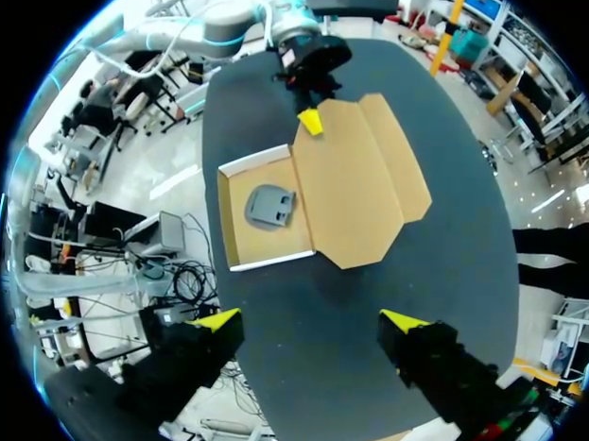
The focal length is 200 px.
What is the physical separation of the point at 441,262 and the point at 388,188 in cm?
18.9

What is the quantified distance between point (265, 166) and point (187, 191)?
1192 mm

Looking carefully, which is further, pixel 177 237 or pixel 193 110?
pixel 193 110

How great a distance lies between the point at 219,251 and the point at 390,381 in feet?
1.414

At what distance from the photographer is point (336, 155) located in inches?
11.75

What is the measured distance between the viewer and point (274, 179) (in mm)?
375

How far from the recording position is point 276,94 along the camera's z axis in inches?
17.08

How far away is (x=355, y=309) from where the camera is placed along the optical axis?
30.2 centimetres

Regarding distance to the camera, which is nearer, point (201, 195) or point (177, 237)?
point (177, 237)

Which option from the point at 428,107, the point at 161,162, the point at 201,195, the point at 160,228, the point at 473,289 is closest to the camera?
the point at 473,289

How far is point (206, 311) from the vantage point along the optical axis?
3.241 feet

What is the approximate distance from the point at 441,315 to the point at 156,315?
4.134 feet

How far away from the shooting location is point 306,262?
13.11 inches

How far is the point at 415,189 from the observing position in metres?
0.239

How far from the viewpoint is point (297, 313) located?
317mm

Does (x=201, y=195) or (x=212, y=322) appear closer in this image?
(x=212, y=322)

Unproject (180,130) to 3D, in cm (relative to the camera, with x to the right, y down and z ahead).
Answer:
(-109.4, -87.3, 152.0)

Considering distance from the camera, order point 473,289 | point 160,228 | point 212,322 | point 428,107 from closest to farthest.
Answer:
point 212,322
point 473,289
point 428,107
point 160,228

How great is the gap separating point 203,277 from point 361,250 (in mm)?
1034

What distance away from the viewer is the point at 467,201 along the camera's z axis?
30.4 cm

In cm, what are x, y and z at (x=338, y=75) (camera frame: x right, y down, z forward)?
(11.1, -40.2, 42.5)

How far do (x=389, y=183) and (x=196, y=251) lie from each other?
113.9cm

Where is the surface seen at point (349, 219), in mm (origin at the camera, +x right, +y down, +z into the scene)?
(80, -2, 281)
